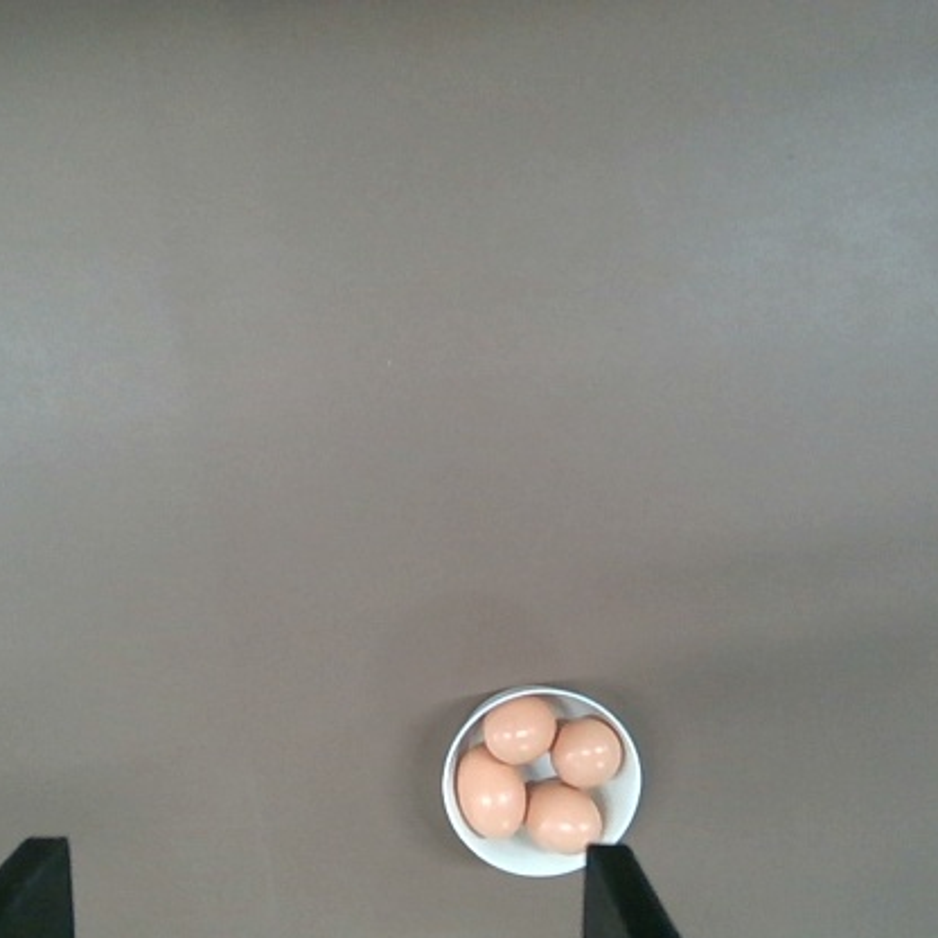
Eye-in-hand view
Is the bowl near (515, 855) leftwards compared to the claw? (Y/N)
=> N
Is the brown egg near (564, 821) leftwards compared to the claw? (Y/N)
=> N
If the hand keeps moving straight where it points, how far until the fingertips are level with the bowl, in centimetres?
=> 34.7 cm
What is the projected distance from the fingertips to the brown egg near (564, 821) along the approach direction, in centimetres?
=> 33.5 cm
